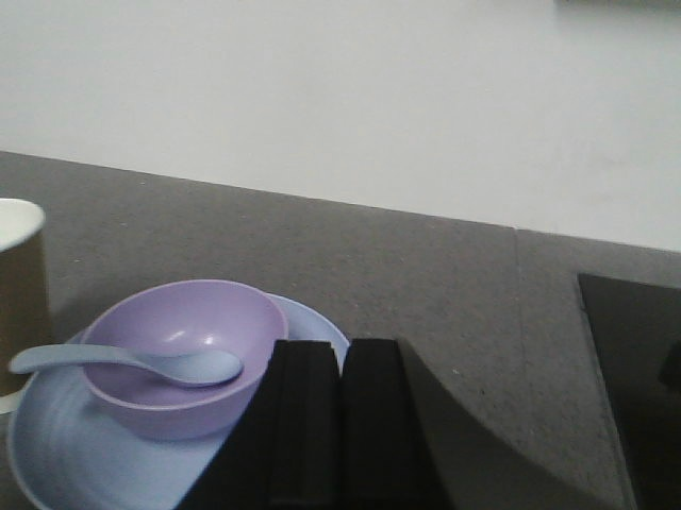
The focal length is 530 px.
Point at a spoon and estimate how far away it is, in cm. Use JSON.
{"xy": [204, 367], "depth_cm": 39.3}
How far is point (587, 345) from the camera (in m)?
0.46
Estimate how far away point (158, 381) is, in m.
0.38
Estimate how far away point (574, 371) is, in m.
0.43
